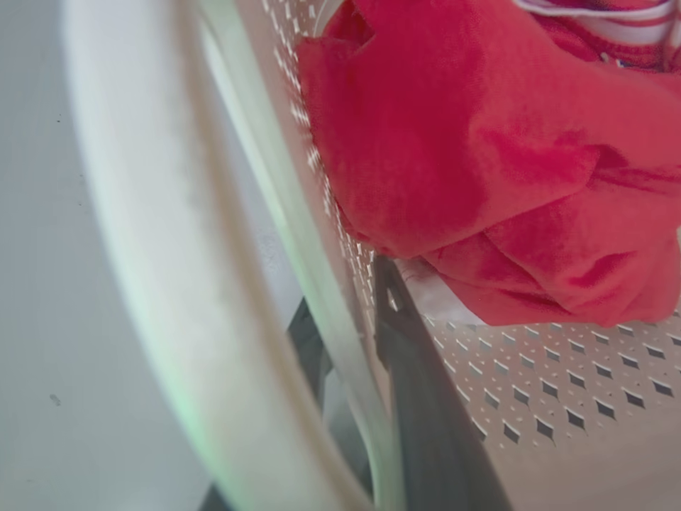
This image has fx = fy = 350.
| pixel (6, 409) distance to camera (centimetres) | 38.1 |
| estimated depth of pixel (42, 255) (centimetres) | 33.7 |
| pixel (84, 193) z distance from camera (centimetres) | 31.9 |
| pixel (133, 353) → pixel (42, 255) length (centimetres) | 12.4 |
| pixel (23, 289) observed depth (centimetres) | 34.7 |
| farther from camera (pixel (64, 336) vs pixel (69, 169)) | pixel (64, 336) |
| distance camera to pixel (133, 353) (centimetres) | 36.6 |
